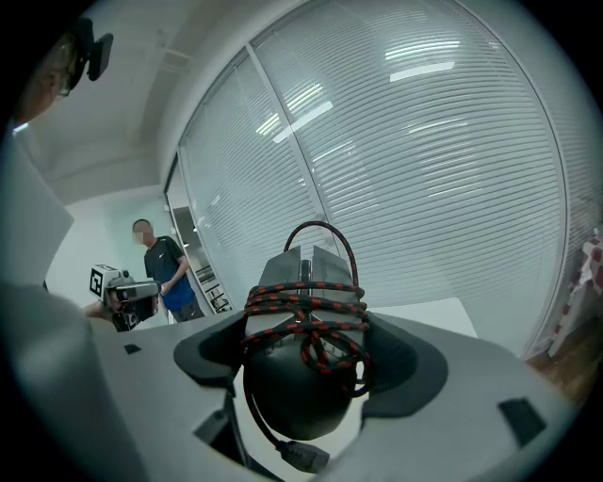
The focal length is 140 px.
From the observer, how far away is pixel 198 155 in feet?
3.068

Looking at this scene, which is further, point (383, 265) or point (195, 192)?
point (195, 192)

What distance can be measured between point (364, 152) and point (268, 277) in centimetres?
54.5

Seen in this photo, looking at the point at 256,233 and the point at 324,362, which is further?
the point at 256,233

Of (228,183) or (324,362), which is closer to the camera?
(324,362)

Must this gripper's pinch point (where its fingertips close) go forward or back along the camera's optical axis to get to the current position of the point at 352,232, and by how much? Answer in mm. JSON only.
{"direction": "forward", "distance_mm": 441}

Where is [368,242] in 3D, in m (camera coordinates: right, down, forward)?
(0.260, 0.013, 0.527)

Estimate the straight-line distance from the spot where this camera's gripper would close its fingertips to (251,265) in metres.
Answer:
0.899

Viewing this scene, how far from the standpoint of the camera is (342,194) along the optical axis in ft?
1.726

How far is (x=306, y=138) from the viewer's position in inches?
20.56

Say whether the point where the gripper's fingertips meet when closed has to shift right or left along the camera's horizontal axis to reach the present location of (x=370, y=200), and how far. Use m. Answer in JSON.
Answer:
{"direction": "right", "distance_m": 0.259}

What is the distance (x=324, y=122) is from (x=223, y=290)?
1556 mm

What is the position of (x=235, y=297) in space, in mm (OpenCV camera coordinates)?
(-625, 540, 1197)

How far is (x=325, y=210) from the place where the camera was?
0.572 meters

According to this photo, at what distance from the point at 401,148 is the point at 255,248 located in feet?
2.853

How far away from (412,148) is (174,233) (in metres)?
2.546

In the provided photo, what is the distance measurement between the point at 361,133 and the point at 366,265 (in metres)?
0.514

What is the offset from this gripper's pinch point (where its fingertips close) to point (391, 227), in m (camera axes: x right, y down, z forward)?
(0.336, -0.096, 0.369)

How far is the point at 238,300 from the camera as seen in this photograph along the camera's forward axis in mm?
1183

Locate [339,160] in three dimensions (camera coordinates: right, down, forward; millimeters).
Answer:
(142, -301, 494)

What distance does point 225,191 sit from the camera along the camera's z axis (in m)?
0.857

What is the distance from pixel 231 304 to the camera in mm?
1306

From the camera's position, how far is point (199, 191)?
103.4 centimetres

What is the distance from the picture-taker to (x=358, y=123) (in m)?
0.420

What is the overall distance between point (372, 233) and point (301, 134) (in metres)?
0.506

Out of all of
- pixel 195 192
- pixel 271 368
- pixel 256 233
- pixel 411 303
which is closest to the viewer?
pixel 271 368

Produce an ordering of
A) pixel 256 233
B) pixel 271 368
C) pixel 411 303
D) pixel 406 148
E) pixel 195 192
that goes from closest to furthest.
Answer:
pixel 271 368 < pixel 406 148 < pixel 411 303 < pixel 256 233 < pixel 195 192
